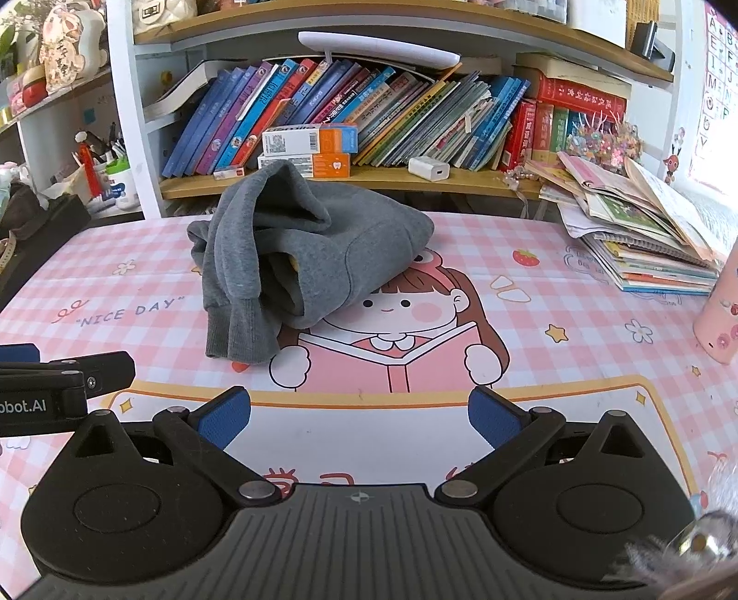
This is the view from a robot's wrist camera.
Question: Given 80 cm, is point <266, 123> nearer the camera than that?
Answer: Yep

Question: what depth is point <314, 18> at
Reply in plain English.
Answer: Around 40.5 cm.

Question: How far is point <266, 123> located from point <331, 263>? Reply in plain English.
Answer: Looks like 35.7 cm.

